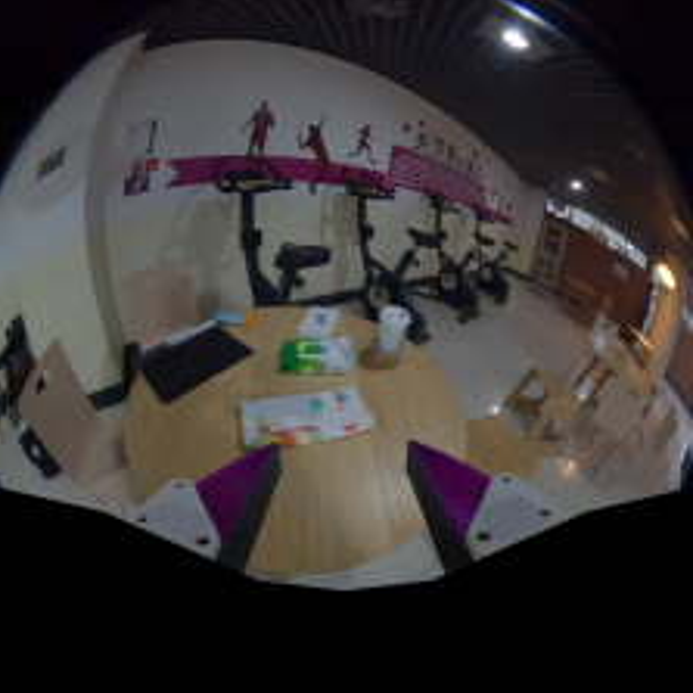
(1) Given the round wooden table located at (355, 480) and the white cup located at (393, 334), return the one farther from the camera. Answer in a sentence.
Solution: The white cup is the more distant one.
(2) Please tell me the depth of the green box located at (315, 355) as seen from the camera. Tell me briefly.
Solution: Somewhere near 74.6 cm.
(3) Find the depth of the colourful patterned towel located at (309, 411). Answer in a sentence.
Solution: The depth is 60.5 cm.
